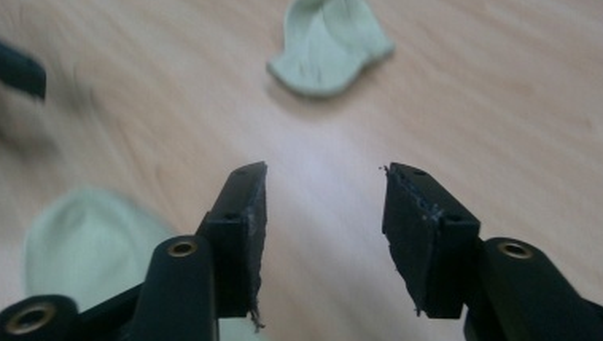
Taking depth into account, what's the distance between the surface at <411, 305> and the surface at <276, 43>? (Unit: millimetres) 200
Is the surface at <276, 43> less than 200mm out from the lens? no
Estimate depth: the surface at <411, 305>. (Unit: millimetres) 166
How far apart, point to point, are the surface at <435, 260> and the surface at <594, 137>? (Unit: millimetres) 219
